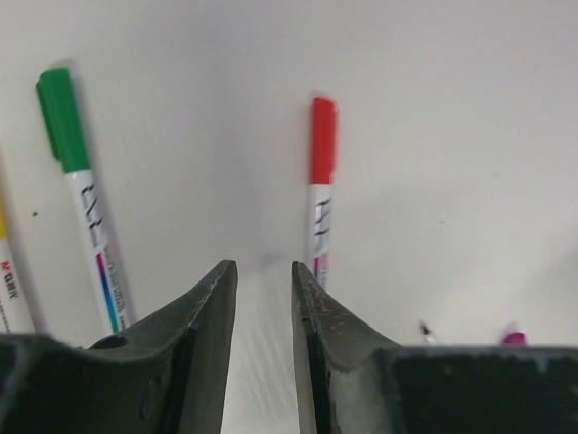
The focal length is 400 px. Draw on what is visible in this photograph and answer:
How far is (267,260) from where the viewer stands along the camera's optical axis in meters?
0.198

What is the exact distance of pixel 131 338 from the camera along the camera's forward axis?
0.078 metres

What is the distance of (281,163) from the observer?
0.652 feet

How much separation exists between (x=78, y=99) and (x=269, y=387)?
0.161 metres

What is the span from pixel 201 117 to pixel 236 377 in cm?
12.6

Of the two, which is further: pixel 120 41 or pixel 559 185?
pixel 559 185

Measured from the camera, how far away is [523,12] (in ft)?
0.804

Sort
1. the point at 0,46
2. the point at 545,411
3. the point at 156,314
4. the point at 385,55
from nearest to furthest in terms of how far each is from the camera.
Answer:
the point at 545,411, the point at 156,314, the point at 0,46, the point at 385,55

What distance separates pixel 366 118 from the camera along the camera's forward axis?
0.699ft

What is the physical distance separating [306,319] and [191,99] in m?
0.130

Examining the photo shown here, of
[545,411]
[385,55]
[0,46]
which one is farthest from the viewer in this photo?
[385,55]

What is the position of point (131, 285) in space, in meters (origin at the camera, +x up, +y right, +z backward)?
(-0.031, -0.071, -0.178)

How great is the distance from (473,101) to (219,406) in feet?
0.701

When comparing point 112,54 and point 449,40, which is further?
point 449,40

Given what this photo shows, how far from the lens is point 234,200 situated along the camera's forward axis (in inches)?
7.54

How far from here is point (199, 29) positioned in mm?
184

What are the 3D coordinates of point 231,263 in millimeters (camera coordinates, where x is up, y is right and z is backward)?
(-18, -22, -153)

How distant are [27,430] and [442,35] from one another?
0.829ft

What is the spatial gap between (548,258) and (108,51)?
0.277 m

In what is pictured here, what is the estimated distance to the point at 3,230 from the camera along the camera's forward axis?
157 millimetres

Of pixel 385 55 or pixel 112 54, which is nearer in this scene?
pixel 112 54

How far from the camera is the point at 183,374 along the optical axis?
0.070 m

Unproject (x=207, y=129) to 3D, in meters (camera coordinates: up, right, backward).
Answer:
(0.041, -0.038, -0.187)
